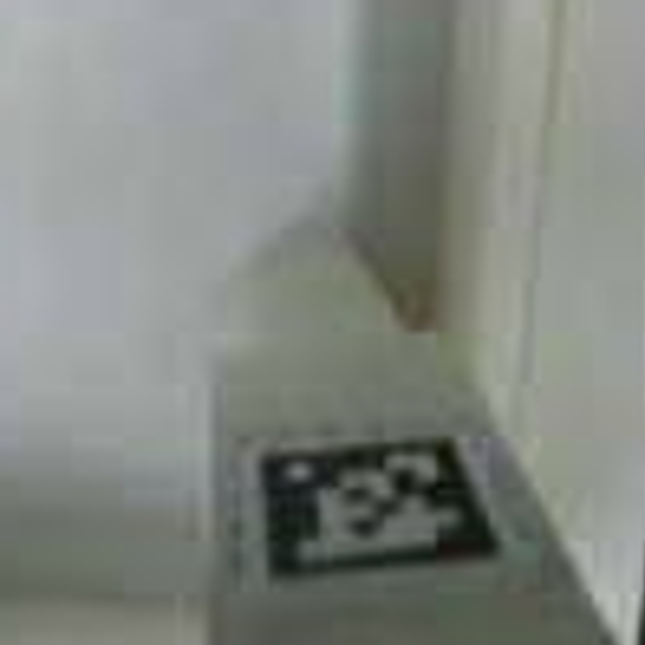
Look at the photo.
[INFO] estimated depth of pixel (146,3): 153 millimeters.
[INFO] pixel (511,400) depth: 140 millimeters.
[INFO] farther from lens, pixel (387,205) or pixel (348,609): Pixel (387,205).
